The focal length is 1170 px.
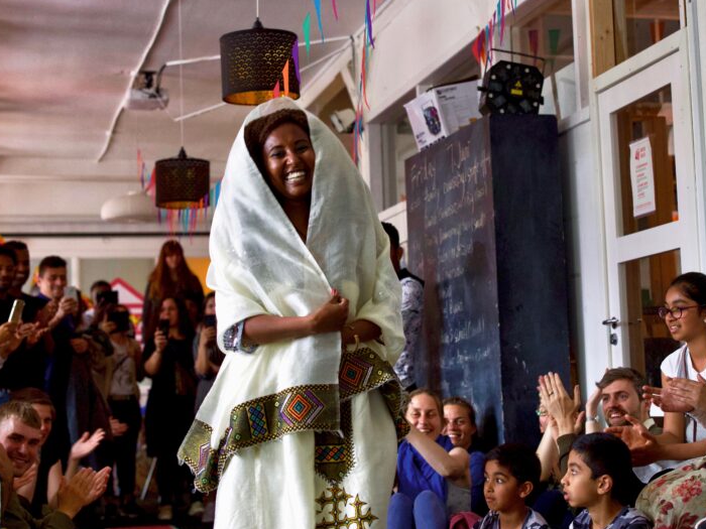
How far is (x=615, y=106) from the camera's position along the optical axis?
189 inches

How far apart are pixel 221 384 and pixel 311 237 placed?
1.22ft

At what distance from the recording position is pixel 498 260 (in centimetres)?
499

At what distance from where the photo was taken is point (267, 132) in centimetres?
261

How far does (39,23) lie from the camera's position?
25.9ft

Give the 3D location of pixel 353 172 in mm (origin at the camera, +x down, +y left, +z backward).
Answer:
(-204, -1, -2611)

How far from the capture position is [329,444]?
8.05ft

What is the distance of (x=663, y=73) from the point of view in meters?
4.42

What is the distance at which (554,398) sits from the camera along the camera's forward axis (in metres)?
3.74

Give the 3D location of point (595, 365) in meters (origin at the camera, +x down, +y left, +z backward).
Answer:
(0.43, -1.03, -4.98)

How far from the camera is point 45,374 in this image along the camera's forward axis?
17.6ft

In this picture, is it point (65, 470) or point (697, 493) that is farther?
point (65, 470)

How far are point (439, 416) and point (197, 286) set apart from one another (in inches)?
151

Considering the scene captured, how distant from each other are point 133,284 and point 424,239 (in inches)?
336

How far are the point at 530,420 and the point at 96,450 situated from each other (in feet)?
9.56

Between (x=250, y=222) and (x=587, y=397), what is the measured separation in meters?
3.01

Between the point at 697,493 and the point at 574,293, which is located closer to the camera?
the point at 697,493

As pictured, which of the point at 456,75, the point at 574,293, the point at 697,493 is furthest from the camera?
the point at 456,75

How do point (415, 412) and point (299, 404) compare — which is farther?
point (415, 412)

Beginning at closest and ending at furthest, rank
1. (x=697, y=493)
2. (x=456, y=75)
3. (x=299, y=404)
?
(x=299, y=404), (x=697, y=493), (x=456, y=75)

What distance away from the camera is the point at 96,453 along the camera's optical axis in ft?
21.9

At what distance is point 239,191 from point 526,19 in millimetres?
3533

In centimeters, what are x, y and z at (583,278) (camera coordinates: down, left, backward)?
(6, -100, -508)
